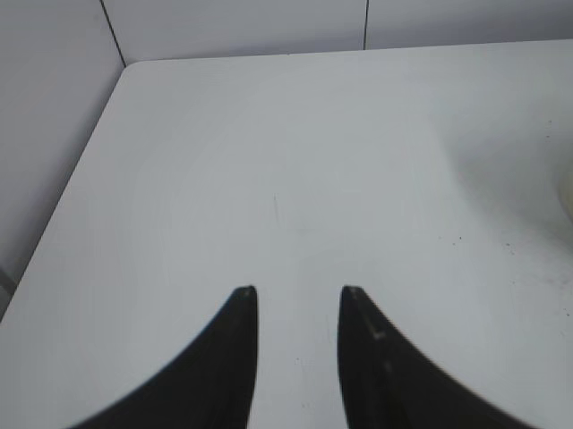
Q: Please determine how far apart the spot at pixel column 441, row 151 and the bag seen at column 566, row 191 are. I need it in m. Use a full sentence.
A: The vector from the spot at pixel column 441, row 151 to the bag seen at column 566, row 191 has a length of 0.131 meters.
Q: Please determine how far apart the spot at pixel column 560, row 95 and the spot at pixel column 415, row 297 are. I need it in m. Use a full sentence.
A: The vector from the spot at pixel column 560, row 95 to the spot at pixel column 415, row 297 has a length of 0.381 meters.
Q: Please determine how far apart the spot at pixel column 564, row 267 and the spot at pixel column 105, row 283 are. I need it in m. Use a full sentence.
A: The vector from the spot at pixel column 564, row 267 to the spot at pixel column 105, row 283 has a length of 0.421 meters.
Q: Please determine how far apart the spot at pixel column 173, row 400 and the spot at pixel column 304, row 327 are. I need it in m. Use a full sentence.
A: The vector from the spot at pixel column 173, row 400 to the spot at pixel column 304, row 327 has a length of 0.315 meters.
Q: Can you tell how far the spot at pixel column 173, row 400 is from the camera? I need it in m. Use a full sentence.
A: The estimated depth of the spot at pixel column 173, row 400 from the camera is 0.068 meters.
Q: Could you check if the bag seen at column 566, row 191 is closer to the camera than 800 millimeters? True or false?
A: True.
